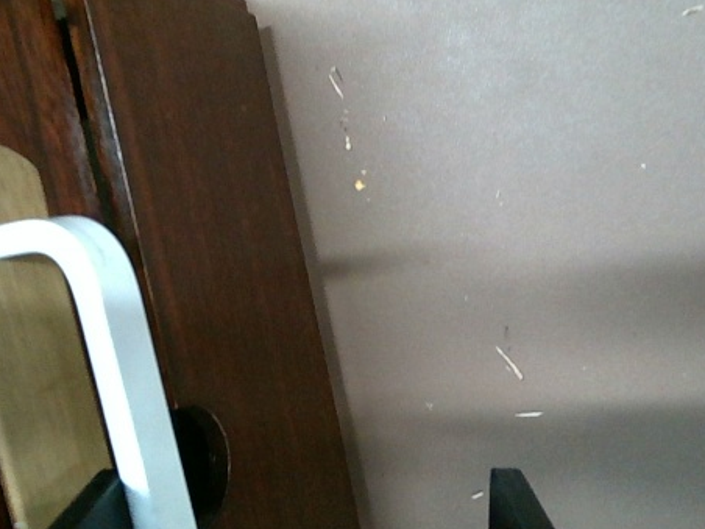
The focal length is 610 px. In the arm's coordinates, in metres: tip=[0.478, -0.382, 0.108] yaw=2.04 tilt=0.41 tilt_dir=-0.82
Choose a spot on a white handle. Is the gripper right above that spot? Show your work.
White handle: at (94, 264)
Spot straight below the gripper: (428, 345)
Gap right in the image ≈ -0.035 m
Gap up in the image ≈ 0.066 m
Image right, in the arm's axes = (cos(yaw), sin(yaw)) = (cos(2.04), sin(2.04)) = (-0.452, 0.892)
Image up, in the arm's axes = (-sin(yaw), cos(yaw)) = (-0.892, -0.452)
Move = gap right × image right + gap up × image up = -0.035 × (-0.452, 0.892) + 0.066 × (-0.892, -0.452) = (-0.043, -0.061) m
Target = tip + move = (0.478, -0.382) + (-0.043, -0.061) = (0.435, -0.443) m
Length of the move = √((-0.043)² + (-0.061)²) = 0.075 m
Lined up (within 0.02 m)? 0.075 ≥ 0.02, so no
